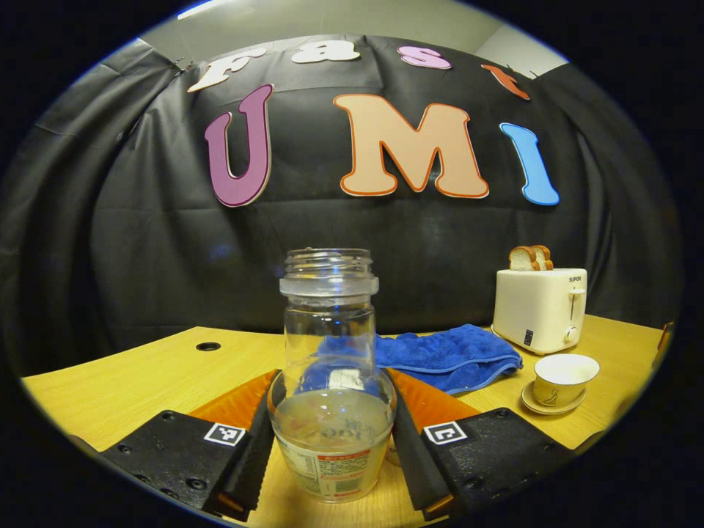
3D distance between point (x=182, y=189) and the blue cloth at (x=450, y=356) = 74.8 centimetres
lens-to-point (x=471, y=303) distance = 50.5 centimetres
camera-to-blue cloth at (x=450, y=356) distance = 28.7 centimetres
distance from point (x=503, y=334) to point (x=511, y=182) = 42.5 centimetres
